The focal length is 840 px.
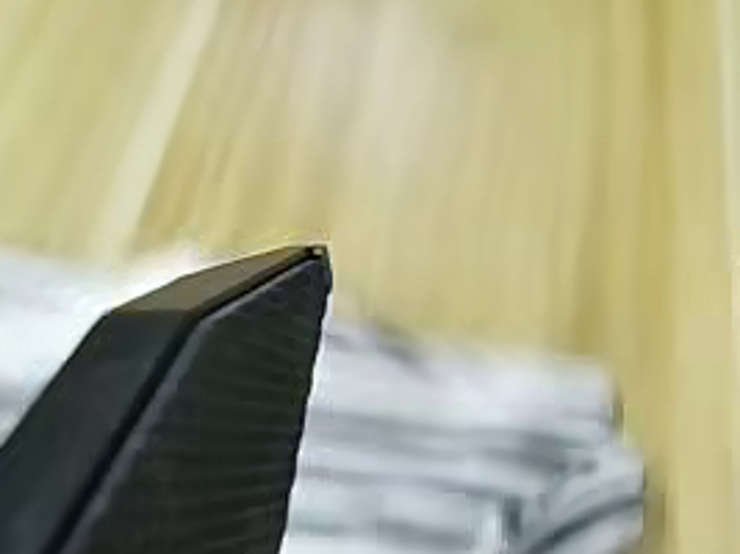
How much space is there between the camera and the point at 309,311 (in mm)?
100

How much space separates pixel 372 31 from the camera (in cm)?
23.8

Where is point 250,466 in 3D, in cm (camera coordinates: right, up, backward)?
(-1.1, -1.8, -8.5)

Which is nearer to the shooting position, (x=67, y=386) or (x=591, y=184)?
(x=67, y=386)

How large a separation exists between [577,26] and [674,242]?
0.075 metres

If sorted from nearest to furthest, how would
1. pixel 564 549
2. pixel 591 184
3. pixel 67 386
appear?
pixel 67 386 < pixel 564 549 < pixel 591 184

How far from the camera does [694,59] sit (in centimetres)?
21.8

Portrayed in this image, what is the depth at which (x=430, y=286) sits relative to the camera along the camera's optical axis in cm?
19.7

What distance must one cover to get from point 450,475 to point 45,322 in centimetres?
9.5

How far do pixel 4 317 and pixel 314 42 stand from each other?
10.1cm

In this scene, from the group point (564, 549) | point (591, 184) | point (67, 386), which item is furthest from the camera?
point (591, 184)

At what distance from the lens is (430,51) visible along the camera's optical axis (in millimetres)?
232

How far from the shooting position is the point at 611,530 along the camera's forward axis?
0.158m

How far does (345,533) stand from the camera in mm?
168

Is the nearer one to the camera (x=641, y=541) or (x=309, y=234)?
(x=641, y=541)

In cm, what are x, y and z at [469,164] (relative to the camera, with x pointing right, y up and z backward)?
(2.5, 2.9, -21.2)

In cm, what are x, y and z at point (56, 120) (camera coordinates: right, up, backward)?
(-7.7, 4.1, -23.6)

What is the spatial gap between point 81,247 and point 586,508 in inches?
5.11

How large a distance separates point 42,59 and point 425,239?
0.388 feet

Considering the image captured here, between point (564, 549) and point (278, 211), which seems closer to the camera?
point (564, 549)

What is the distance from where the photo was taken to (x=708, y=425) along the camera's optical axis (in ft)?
0.560

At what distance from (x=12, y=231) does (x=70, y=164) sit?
0.021m

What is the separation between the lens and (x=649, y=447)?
0.558 feet
